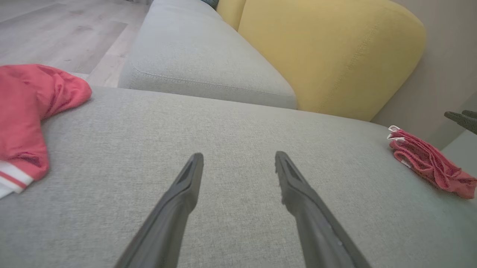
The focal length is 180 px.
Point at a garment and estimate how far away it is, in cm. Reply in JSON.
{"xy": [416, 153], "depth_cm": 35.5}
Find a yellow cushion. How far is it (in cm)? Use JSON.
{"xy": [341, 45], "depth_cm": 54.4}
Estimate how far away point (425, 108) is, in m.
0.596
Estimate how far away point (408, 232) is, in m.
0.230
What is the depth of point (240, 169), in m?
0.225
